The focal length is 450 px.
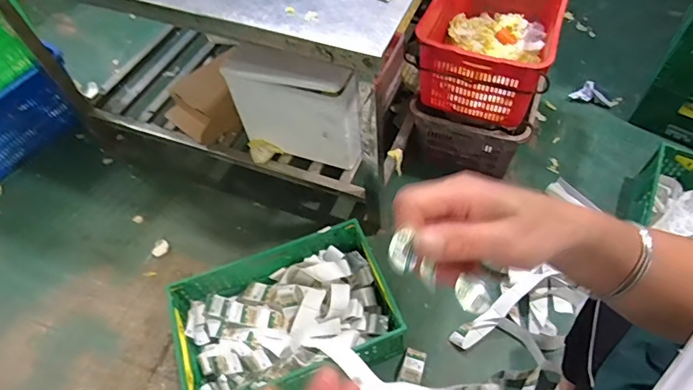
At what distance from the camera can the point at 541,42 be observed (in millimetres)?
1589

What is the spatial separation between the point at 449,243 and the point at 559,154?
5.605 feet

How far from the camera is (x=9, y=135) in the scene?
1870mm

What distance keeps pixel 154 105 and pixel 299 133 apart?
65.5 centimetres

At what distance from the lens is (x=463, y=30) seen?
5.421ft

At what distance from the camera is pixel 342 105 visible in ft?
4.287

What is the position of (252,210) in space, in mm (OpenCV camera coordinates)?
(-333, 57, 1658)

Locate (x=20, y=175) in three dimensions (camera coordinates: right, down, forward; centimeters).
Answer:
(-127.6, -7.2, 190.4)

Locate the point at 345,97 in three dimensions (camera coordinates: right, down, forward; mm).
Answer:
(3, -274, 1280)

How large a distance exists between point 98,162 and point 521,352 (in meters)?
1.732

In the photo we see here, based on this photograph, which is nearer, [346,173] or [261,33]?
[261,33]

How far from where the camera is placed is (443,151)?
162.1 centimetres

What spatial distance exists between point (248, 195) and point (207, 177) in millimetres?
173

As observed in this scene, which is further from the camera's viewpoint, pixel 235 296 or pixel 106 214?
pixel 106 214

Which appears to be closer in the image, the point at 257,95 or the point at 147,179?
the point at 257,95

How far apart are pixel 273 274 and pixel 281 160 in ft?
1.302

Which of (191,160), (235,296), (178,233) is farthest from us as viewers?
(191,160)

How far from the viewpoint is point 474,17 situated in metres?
1.749

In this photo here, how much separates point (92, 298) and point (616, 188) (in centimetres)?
189.2

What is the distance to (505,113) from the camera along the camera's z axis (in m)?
1.409

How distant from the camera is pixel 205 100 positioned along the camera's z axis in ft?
5.439

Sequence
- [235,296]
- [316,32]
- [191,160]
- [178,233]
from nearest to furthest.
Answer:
[316,32]
[235,296]
[178,233]
[191,160]

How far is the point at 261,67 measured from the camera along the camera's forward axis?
4.293 feet
